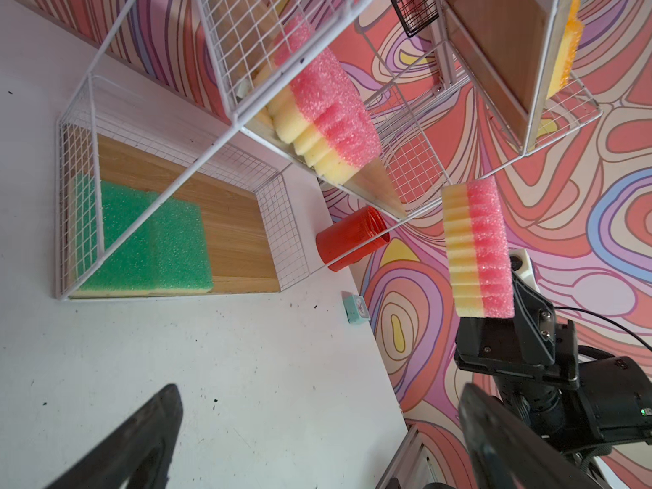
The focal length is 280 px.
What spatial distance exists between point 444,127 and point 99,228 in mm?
792

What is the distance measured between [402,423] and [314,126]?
0.708 metres

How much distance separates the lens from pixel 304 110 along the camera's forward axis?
156 mm

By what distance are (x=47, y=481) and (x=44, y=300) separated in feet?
0.420

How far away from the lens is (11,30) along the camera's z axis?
0.307 m

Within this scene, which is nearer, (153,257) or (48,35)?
(153,257)

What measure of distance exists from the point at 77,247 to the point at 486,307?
0.345 meters

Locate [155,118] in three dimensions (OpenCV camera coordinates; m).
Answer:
(-0.263, -0.181, 0.425)

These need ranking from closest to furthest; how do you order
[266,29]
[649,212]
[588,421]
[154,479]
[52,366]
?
[154,479] → [266,29] → [52,366] → [588,421] → [649,212]

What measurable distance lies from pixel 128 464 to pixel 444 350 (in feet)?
2.473

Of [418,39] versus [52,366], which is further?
[418,39]

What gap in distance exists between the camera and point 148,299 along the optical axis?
30.7 centimetres

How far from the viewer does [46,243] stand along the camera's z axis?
25.4cm

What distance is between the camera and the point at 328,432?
455mm

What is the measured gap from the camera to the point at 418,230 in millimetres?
771

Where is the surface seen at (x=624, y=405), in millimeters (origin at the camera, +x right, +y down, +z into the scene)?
(289, 147, 281)

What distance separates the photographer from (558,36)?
0.182 meters

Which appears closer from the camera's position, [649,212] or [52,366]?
[52,366]

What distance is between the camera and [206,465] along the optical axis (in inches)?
11.38

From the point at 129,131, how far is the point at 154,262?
0.645ft

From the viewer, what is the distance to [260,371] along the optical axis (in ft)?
1.297

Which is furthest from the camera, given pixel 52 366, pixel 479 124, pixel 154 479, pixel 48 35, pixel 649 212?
pixel 479 124

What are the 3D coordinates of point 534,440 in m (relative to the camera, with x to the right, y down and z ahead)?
(0.051, 0.045, 0.071)
